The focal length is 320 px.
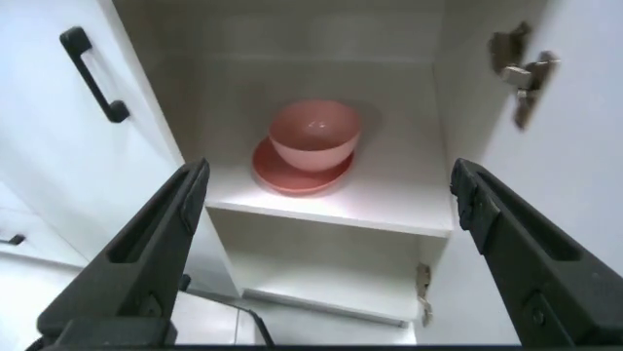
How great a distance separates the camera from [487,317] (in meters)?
0.354

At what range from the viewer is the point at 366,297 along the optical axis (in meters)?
0.648

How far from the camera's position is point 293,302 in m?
0.757

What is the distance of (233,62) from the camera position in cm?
74.2

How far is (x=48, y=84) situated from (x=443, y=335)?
2.067 feet

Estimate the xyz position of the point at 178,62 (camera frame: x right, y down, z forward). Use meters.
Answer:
(-0.324, -0.278, 0.771)

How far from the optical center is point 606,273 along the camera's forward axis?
0.233ft

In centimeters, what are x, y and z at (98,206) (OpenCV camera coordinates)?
(-33.9, 4.6, 50.3)

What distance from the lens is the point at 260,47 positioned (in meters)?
0.754

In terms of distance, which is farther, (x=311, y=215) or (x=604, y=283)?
(x=311, y=215)

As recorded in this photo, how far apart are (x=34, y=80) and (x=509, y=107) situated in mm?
485

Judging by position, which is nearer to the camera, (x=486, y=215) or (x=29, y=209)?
(x=486, y=215)

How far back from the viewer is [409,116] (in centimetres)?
56.8

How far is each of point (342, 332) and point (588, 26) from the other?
2.245 feet

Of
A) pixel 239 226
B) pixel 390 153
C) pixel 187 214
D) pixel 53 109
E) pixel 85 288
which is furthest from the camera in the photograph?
pixel 239 226

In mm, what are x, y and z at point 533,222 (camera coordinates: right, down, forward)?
(63, 13, 90)

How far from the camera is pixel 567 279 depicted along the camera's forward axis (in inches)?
2.75

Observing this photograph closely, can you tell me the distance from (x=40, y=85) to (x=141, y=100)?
0.360 ft

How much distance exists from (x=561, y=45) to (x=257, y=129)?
1.482 feet

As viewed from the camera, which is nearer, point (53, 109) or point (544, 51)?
point (544, 51)

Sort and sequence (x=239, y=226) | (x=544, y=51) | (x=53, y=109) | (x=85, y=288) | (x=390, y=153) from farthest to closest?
(x=239, y=226)
(x=390, y=153)
(x=53, y=109)
(x=544, y=51)
(x=85, y=288)

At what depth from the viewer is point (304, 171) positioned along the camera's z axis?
482 mm

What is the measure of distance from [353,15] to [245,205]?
18.49 inches
